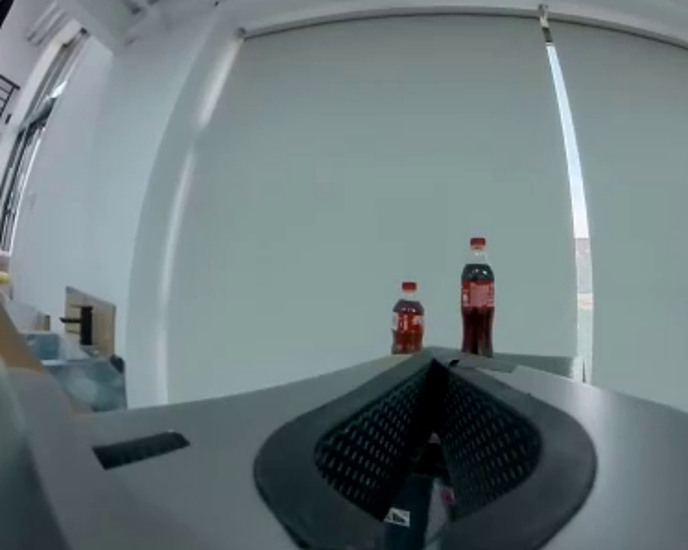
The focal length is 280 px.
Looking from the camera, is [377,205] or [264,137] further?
[264,137]

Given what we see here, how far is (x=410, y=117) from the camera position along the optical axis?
0.976 m

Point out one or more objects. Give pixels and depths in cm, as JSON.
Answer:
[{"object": "bottles", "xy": [480, 294], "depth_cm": 43.0}]

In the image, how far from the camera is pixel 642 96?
0.598 metres

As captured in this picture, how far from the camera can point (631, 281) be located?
664 millimetres

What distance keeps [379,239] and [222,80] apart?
130.1cm

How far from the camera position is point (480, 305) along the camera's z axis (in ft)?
1.412

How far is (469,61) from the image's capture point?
0.897 metres

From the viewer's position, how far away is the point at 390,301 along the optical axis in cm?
97.2

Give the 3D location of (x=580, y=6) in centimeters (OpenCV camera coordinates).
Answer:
(107.2, -131.9, 62.6)

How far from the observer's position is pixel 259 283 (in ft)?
3.776

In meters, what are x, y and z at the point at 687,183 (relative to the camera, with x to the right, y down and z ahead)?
(1.393, -0.311, 0.541)

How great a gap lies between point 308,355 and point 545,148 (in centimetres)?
119.1

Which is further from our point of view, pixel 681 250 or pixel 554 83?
pixel 554 83

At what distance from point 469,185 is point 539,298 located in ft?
1.564

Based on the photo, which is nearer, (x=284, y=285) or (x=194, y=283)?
(x=284, y=285)

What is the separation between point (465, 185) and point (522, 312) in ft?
1.638

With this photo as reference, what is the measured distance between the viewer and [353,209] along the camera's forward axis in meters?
1.033
